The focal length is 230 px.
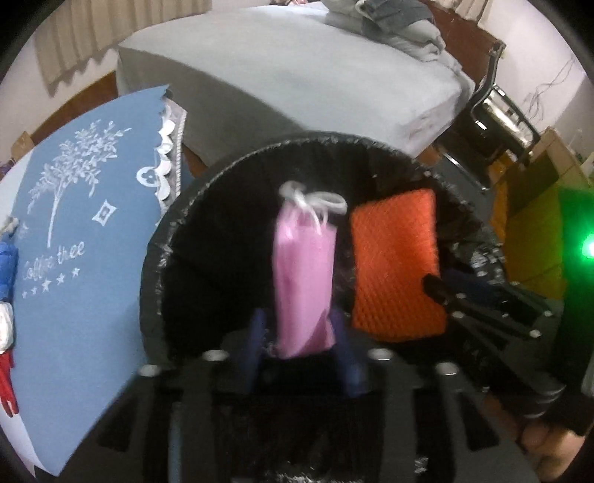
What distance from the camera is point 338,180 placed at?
0.835 ft

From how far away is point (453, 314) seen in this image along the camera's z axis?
0.107 meters

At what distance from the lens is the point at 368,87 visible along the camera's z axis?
40.6cm

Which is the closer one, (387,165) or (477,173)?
(387,165)

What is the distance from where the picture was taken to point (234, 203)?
0.200 metres

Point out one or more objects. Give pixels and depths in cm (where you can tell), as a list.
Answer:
- round black-bagged trash bin (167,260): 14.3 cm
- small pink drawstring bag (304,275)

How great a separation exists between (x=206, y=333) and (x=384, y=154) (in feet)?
0.841

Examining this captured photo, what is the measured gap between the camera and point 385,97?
403mm

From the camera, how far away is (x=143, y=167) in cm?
19.8

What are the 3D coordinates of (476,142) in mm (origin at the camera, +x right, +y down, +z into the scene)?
(1405, -863, 1208)

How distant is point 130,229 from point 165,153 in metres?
0.120

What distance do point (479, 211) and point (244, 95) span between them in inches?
52.14

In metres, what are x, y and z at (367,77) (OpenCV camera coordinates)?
(0.181, -0.449, 0.436)

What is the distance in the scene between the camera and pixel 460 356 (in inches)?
3.22

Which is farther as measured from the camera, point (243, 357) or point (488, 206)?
point (488, 206)

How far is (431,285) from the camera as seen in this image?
0.153 meters

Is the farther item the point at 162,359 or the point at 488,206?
the point at 488,206

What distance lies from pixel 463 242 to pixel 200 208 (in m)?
0.266
